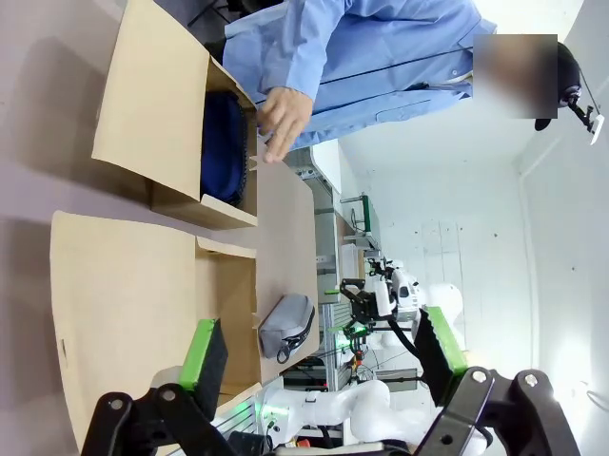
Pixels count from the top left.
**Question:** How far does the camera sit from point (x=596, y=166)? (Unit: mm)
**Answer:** It's 2070 mm away.

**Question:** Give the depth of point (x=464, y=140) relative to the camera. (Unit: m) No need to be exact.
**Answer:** The depth is 3.34 m.

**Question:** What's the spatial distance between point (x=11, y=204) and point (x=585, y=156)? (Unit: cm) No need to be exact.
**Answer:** approx 339 cm

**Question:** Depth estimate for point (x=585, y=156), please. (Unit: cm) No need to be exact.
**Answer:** 221 cm.

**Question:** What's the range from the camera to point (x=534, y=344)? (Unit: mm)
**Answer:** Its depth is about 3166 mm.

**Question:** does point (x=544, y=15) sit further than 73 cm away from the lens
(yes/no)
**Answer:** Yes.

